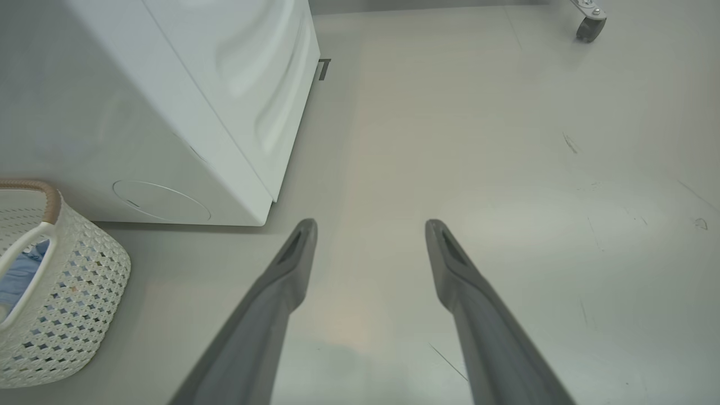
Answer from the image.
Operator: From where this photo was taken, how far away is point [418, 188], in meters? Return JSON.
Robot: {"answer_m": 0.441}
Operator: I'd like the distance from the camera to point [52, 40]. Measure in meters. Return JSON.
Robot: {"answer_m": 0.172}
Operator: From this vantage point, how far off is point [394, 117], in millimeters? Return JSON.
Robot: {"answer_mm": 540}
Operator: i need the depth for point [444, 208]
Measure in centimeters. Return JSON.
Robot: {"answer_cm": 41.5}
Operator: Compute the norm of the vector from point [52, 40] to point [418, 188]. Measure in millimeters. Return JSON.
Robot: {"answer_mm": 408}
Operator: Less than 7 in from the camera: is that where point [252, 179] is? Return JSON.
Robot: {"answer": false}
